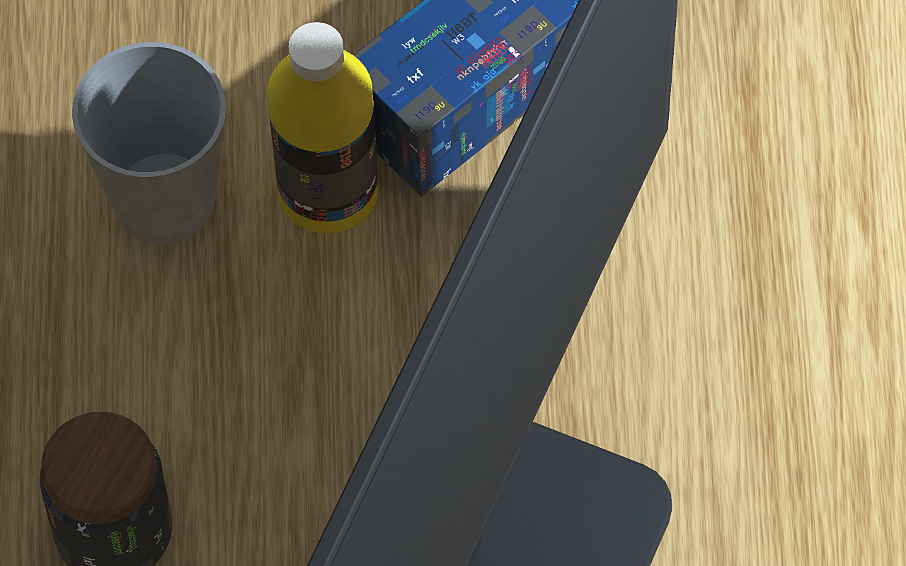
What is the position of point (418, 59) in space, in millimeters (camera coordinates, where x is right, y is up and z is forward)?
(-20, 129, 2292)

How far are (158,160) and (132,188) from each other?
0.344 ft

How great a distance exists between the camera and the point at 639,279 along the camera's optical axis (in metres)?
2.31

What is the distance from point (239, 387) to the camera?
2.28 m

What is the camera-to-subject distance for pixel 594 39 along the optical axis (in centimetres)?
193.4

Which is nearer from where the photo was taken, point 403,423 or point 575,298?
point 403,423

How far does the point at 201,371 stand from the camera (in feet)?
7.51

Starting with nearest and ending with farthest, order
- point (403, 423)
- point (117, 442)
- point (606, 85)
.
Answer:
point (403, 423) < point (606, 85) < point (117, 442)

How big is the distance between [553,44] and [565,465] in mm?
250

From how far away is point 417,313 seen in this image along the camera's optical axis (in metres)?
2.30

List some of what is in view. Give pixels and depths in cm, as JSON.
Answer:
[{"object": "bottle", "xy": [323, 132], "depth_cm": 222.0}]

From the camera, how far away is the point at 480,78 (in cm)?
228.6

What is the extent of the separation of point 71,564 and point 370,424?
0.620 ft

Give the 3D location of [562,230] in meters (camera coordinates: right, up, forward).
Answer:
(0.056, 0.027, 2.046)

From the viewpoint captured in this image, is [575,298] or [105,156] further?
[105,156]

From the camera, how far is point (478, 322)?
191.4 cm

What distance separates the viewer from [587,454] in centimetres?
225.2

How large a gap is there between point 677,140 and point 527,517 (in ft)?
0.86
